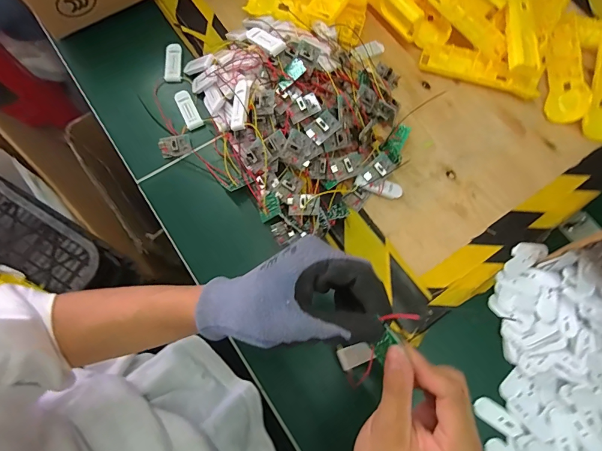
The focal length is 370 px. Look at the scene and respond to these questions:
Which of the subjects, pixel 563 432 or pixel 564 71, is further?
pixel 564 71

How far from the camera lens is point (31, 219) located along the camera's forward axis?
714 mm

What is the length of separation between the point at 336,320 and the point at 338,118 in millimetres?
249

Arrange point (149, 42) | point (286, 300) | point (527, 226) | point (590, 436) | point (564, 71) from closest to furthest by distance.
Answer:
point (286, 300) < point (590, 436) < point (527, 226) < point (564, 71) < point (149, 42)

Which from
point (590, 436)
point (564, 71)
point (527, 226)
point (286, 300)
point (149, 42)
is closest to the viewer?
point (286, 300)

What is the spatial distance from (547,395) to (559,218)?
0.203 m

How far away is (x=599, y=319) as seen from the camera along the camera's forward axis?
34.7 centimetres

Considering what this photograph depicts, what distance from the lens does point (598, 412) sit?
342mm

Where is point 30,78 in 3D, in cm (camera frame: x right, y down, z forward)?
(-79.9, -44.0, 117.9)

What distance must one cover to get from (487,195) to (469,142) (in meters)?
0.077

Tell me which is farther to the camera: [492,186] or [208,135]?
[208,135]

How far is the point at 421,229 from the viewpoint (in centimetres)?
42.1

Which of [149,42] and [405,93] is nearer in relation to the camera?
[405,93]

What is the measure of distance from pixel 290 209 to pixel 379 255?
0.379 feet

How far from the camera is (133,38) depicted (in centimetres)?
57.5

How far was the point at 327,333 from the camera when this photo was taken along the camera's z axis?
0.250 m

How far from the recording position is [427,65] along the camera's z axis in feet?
1.584

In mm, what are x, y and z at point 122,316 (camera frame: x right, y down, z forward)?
(-151, 78, 331)

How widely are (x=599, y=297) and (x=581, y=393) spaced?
10.1 centimetres

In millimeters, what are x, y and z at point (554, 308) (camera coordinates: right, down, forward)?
(281, 92, 381)

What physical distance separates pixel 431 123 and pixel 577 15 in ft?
0.867

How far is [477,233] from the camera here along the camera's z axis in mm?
416

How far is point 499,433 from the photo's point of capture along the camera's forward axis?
365mm
